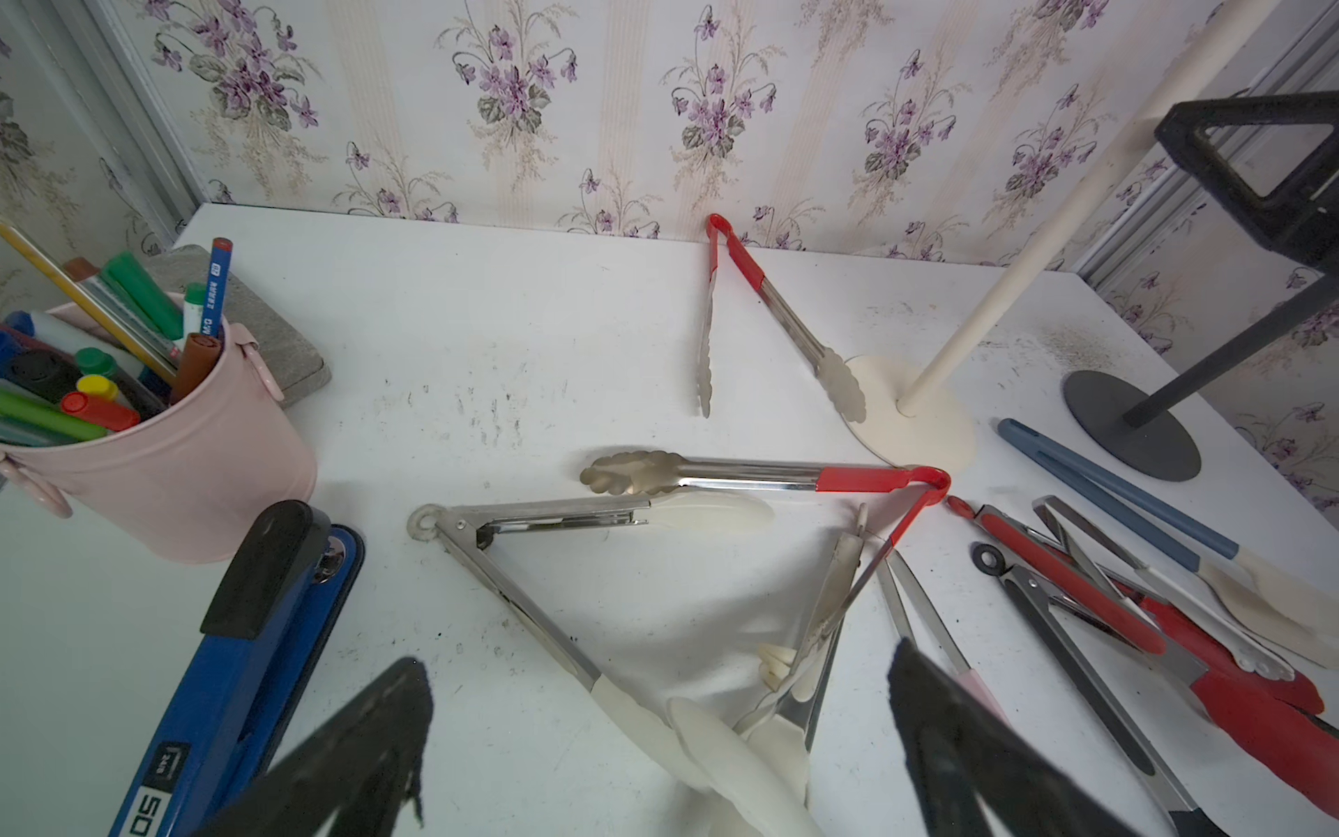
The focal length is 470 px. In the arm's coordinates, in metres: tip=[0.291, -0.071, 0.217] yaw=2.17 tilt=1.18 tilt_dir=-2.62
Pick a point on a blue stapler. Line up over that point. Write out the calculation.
Blue stapler: pixel (238, 653)
Spot straight below the gripper: (598, 776)
Offset right in the picture ≈ -0.169 m
Offset up in the picture ≈ 0.038 m
Picture right, in the arm's axes = (cos(yaw), sin(yaw)) = (cos(2.17), sin(2.17)) = (-0.564, 0.826)
Picture up, in the arm's axes = (-sin(yaw), cos(yaw)) = (-0.826, -0.564)
Move = offset right · picture right + offset up · picture up = -0.169 · (-0.564, 0.826) + 0.038 · (-0.826, -0.564) = (0.064, -0.161) m
Target = tip + move = (0.291, -0.071) + (0.064, -0.161) = (0.355, -0.232) m
Length of the move = √(0.064² + (-0.161)²) = 0.173 m
Already lined up (within 0.02 m)? 0.173 ≥ 0.02, so no
